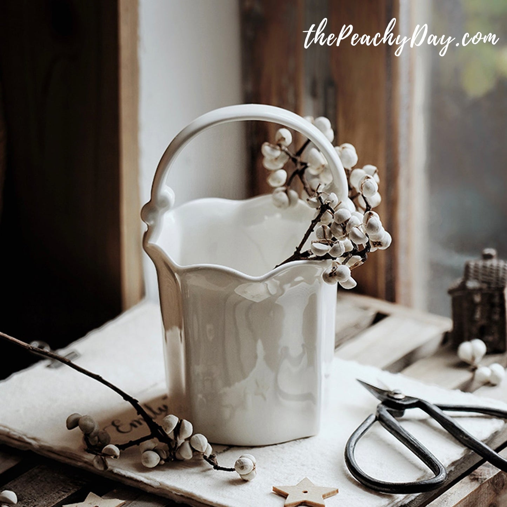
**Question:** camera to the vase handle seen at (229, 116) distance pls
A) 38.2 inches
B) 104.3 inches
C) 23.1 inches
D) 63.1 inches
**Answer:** C

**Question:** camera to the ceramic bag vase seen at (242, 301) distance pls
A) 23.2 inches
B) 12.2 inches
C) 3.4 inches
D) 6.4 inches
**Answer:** A

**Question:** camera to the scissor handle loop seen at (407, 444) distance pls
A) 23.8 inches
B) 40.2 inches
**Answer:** A

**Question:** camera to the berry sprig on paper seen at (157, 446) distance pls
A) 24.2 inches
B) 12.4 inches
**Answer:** A

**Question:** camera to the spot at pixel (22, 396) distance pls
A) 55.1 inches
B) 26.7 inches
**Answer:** B

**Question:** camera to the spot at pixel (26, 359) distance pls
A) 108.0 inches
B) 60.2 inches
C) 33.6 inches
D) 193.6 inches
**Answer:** C

